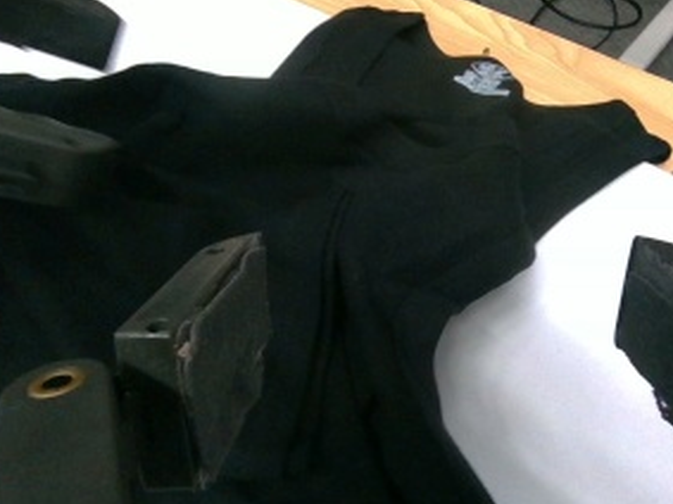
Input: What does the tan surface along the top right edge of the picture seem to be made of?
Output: It seems to be made of wood or a wood-look laminate.
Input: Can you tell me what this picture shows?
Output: A black sleeveless top lies rumpled on a white surface with dark gripper parts in the foreground.
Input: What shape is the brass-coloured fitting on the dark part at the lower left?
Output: A round ring
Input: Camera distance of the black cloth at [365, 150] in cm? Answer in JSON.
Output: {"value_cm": 23.7}
